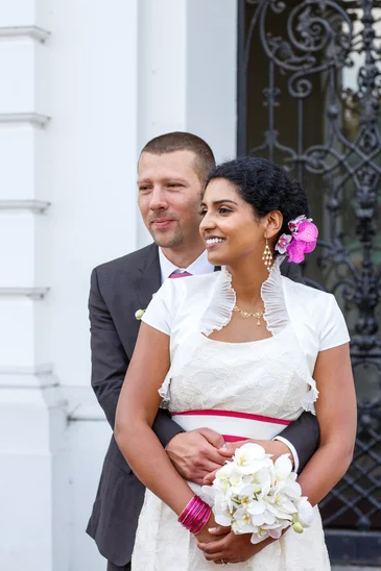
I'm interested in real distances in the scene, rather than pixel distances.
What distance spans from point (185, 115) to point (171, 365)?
2206 millimetres

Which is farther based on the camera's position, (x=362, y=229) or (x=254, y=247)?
(x=362, y=229)

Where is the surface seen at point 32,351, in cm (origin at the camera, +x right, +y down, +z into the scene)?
(-73, 31, 447)

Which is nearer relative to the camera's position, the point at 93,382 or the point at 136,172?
the point at 93,382

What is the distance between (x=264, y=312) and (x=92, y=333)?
28.4 inches

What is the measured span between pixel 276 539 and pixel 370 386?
9.42 feet

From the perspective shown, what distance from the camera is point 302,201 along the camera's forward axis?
2663 millimetres

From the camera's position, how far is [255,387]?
8.23ft

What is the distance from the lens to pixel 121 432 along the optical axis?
101 inches

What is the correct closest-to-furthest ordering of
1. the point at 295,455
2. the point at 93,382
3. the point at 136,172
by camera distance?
the point at 295,455 → the point at 93,382 → the point at 136,172

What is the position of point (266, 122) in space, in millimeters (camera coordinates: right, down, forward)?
(533, -1142, 6710)

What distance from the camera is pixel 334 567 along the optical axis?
5080mm

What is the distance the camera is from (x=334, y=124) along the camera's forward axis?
510cm

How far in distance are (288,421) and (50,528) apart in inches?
82.3

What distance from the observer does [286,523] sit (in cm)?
232

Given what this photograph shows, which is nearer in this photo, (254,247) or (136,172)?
(254,247)

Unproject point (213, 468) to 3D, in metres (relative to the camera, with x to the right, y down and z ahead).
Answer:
(0.06, 0.47, 2.46)

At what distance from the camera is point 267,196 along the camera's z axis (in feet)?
8.38

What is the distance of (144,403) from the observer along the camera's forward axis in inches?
101

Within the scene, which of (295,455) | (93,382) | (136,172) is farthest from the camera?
(136,172)

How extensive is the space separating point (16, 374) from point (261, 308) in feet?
7.06

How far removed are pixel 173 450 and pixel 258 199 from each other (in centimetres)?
70

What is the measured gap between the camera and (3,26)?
450 cm
